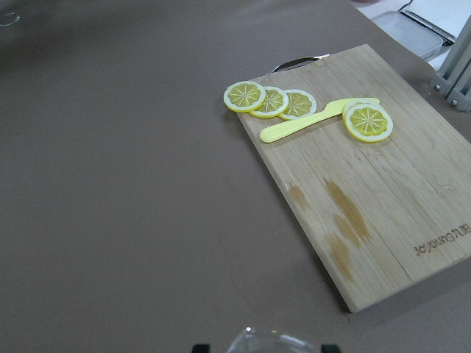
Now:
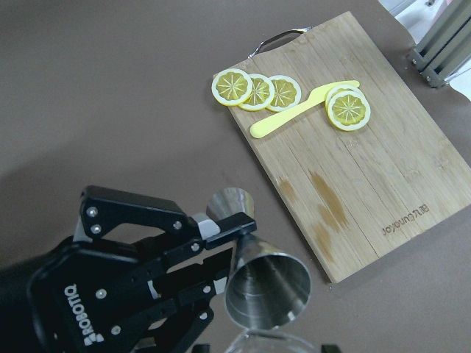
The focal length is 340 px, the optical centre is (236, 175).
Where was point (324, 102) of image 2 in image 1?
[341, 114]
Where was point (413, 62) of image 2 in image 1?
[437, 88]
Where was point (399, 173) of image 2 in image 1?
[430, 188]
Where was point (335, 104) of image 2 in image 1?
[354, 115]
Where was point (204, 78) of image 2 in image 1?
[218, 92]
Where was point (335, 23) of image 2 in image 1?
[352, 52]
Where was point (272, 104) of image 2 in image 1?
[285, 113]
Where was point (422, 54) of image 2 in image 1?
[446, 77]
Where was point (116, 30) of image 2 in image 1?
[139, 52]
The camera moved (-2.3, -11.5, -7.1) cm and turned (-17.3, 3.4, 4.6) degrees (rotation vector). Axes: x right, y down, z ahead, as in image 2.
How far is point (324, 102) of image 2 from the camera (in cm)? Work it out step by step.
Match in image 1: (341, 114)
Lens distortion: small
Corrected for the turn = (341, 114) rotated by (17.3, -3.4, -4.6) degrees = (319, -8)
Disparity in y = -8 - 102 = -110 px
Pixels from centre = -8 - 175 = -183 px
Depth = (focal length * move down - pixels from centre * move ahead) / disparity = (340 * (-11.5) - (-183) * (-7.1)) / (-110) = (-3910 - 1299.3) / (-110) = -5209.3 / (-110) = 47.4 cm
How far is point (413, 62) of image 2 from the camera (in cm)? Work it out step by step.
Match in image 1: (437, 88)
Lens distortion: small
Corrected for the turn = (437, 88) rotated by (17.3, -3.4, -4.6) degrees = (424, -47)
Disparity in y = -47 - 62 = -109 px
Pixels from centre = -47 - 175 = -222 px
Depth = (focal length * move down - pixels from centre * move ahead) / disparity = (340 * (-11.5) - (-222) * (-7.1)) / (-109) = (-3910 - 1576.2) / (-109) = -5486.2 / (-109) = 50.3 cm
